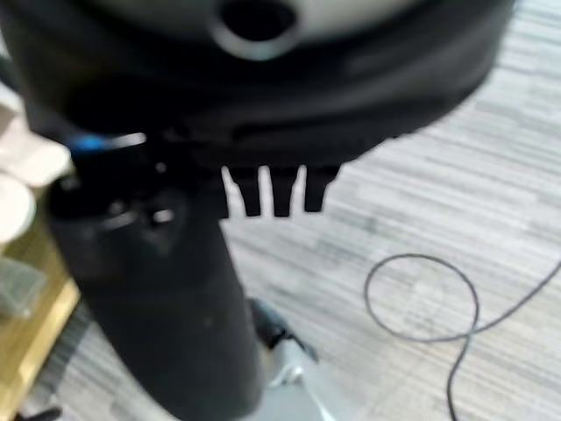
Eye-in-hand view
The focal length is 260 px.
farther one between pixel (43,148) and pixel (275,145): Pixel (43,148)
